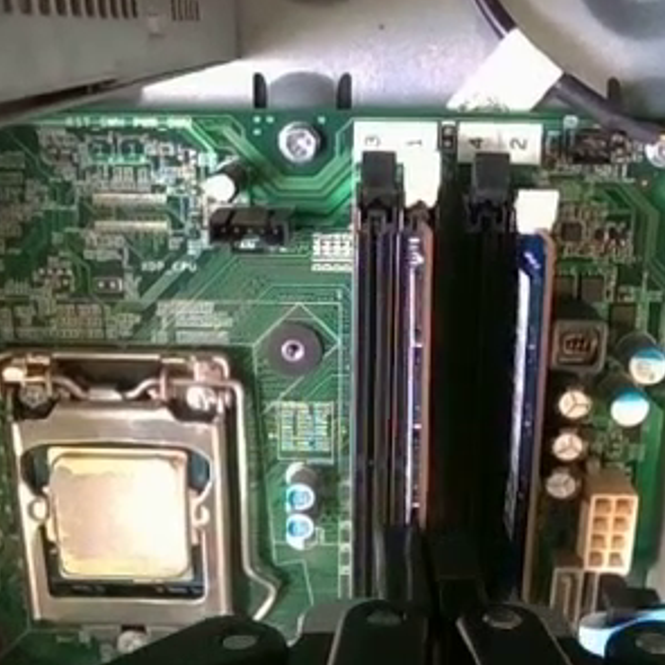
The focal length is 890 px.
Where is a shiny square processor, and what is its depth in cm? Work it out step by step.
Position in the image: (120, 524)
Opposite edges: (52, 513), (190, 513)
Span in the image = 190 - 52 = 138 px
True span ≈ 3.0 cm
Depth = focal length · true span / span in the image = 890 · 3.0 / 138 = 19.3 cm
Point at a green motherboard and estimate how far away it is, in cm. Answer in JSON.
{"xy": [16, 382], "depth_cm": 18.9}
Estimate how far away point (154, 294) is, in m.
0.186
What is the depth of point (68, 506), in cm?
19.4
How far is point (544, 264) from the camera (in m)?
0.156
